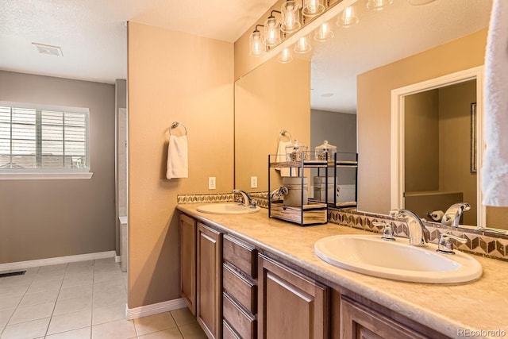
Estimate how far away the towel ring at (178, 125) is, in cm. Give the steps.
Edge pixels: (169, 127), (187, 131)
Physical span ≈ 15.4 cm
Apparent span = √((187 − 169)² + (131 − 127)²) = 18 px
Focal length ≈ 290 px
Depth = focal length × physical span / apparent span = 290 × 15.4 / 18 = 248.1 cm
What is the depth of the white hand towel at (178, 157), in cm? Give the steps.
Edge pixels: (177, 135), (177, 178)
Physical span ≈ 34.6 cm
Apparent span = 178 − 135 = 43 px
Depth = focal length × physical span / apparent span = 290 × 34.6 / 43 = 233.3 cm
